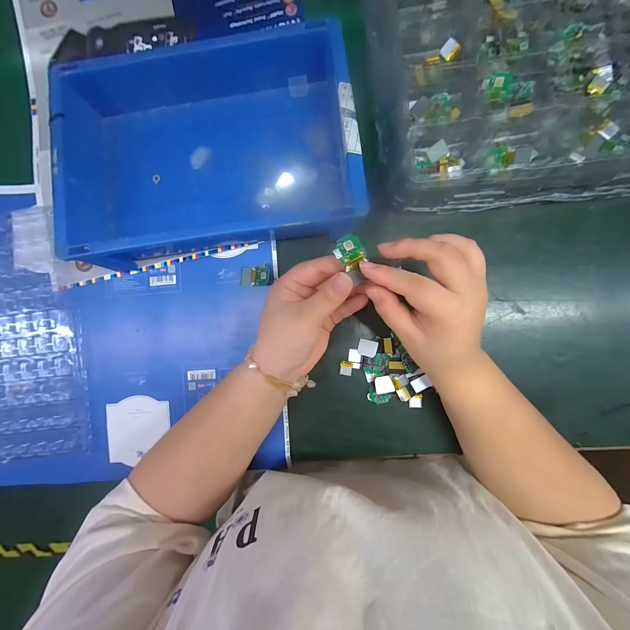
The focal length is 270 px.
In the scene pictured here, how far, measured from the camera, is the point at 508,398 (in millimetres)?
246

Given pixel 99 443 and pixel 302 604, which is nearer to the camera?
pixel 302 604

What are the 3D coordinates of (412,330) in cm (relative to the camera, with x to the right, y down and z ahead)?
(7.8, 1.3, 21.8)

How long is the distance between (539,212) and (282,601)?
16.58 inches

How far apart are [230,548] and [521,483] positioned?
0.825ft

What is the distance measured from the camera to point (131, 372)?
1.084 feet

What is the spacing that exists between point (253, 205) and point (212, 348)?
0.573 feet

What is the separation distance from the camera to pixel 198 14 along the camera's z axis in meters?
0.359

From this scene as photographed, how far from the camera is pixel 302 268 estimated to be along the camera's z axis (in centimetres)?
23.8

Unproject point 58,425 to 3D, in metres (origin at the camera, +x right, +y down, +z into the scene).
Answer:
(-0.307, 0.132, 0.327)

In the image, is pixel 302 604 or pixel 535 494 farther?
pixel 535 494

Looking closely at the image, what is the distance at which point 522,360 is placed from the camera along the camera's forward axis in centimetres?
31.5

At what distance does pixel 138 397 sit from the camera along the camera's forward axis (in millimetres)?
329

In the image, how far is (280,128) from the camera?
0.327 meters

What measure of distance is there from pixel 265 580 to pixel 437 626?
0.330 feet

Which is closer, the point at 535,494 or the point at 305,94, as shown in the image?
the point at 535,494

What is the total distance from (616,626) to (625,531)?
93mm

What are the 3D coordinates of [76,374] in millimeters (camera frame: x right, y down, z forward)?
(-284, 71, 325)

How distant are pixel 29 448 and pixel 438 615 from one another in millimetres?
445

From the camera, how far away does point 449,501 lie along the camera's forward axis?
8.72 inches

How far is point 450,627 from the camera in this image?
14.8 cm

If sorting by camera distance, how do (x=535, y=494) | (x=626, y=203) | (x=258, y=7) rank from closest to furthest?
(x=535, y=494), (x=626, y=203), (x=258, y=7)

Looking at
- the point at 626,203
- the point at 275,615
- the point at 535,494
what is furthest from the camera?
the point at 626,203
